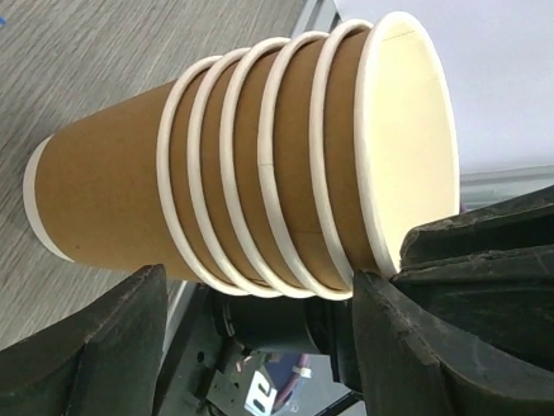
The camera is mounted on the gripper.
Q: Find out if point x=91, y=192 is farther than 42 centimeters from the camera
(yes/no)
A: No
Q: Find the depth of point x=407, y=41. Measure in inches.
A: 6.8 inches
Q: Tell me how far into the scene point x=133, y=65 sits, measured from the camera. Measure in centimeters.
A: 28.7 centimeters
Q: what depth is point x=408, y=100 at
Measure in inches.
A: 7.4 inches
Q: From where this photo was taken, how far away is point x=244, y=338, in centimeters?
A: 31.5 centimeters
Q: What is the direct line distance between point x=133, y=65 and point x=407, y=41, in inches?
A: 6.5 inches
